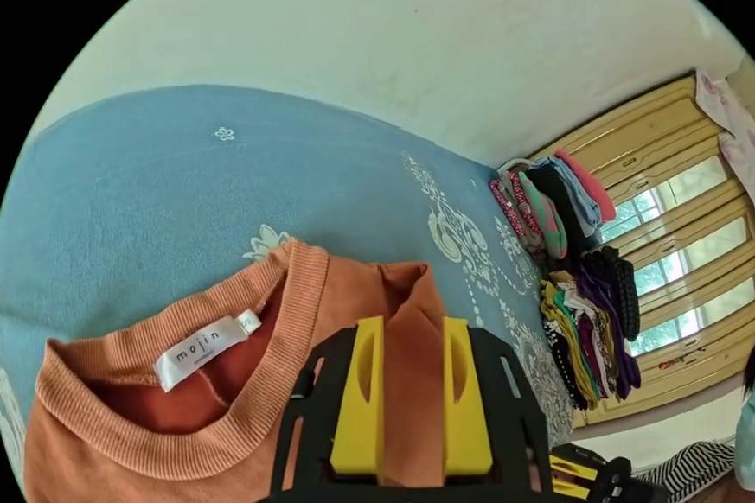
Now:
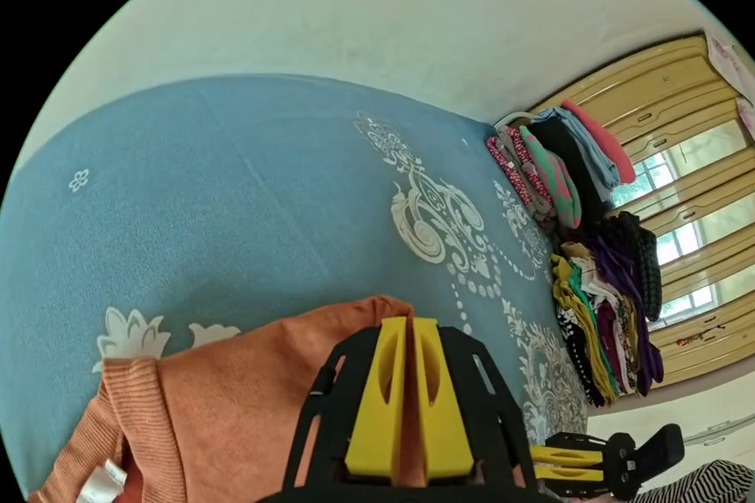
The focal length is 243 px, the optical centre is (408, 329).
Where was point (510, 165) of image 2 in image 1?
[509, 204]
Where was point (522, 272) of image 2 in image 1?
[515, 286]
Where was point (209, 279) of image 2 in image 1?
[332, 230]
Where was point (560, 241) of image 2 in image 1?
[549, 271]
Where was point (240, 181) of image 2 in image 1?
[343, 181]
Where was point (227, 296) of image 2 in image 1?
[342, 243]
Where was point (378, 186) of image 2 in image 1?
[419, 207]
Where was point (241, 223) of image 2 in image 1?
[347, 206]
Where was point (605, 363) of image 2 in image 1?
[586, 368]
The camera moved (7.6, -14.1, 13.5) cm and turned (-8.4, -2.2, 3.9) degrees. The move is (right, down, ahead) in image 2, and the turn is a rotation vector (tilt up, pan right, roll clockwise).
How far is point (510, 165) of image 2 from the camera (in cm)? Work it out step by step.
In image 1: (509, 204)
Lens distortion: too large to triangulate
Estimated depth ≈ 96.5 cm
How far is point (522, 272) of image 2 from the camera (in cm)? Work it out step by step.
In image 1: (515, 286)
Lens distortion: too large to triangulate
Estimated depth ≈ 69.3 cm
